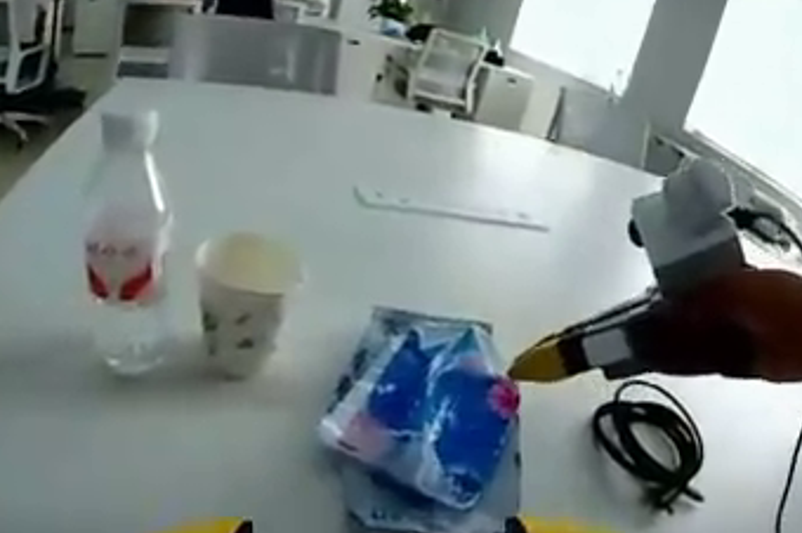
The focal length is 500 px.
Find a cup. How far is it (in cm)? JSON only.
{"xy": [248, 272], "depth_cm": 33.7}
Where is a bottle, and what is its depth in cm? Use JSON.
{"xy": [126, 239], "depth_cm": 25.2}
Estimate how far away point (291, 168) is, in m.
0.672
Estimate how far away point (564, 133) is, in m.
1.568
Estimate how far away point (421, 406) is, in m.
0.316
